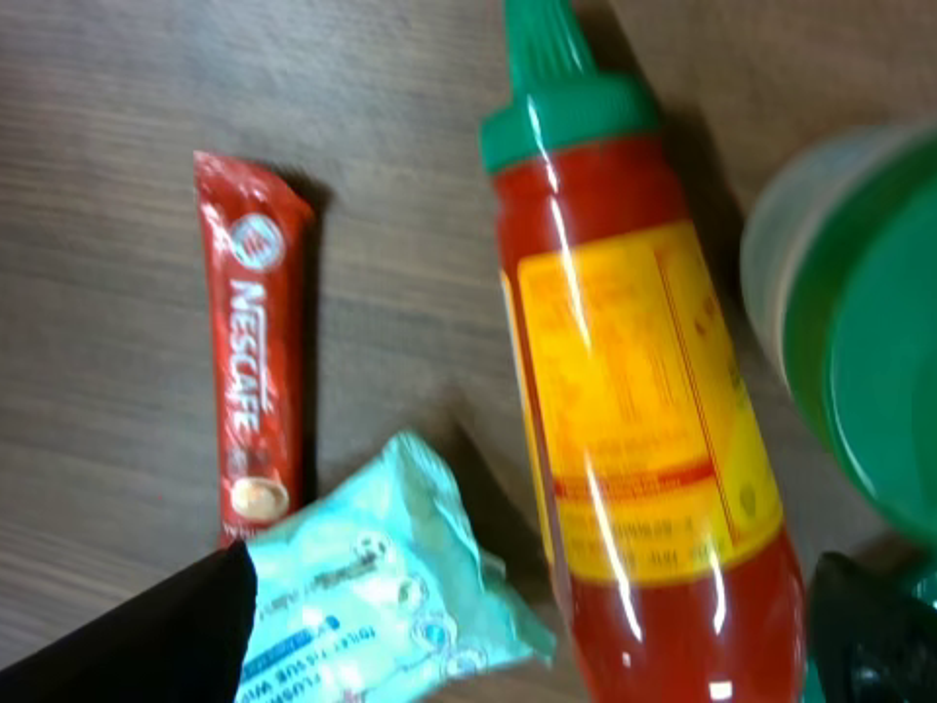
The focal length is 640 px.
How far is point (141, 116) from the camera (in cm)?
18.6
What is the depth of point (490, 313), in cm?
18.6
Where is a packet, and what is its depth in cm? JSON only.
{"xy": [391, 616], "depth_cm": 18.2}
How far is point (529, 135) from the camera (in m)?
0.133
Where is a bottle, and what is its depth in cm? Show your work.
Pixel: (668, 549)
Opposite edges: (522, 386), (725, 329)
Size in the image = √((725 − 522)² + (386 − 329)²) = 211 px
Actual size ≈ 4.7 cm
Depth = focal length × actual size / size in the image = 640 × 4.7 / 211 = 14.3 cm
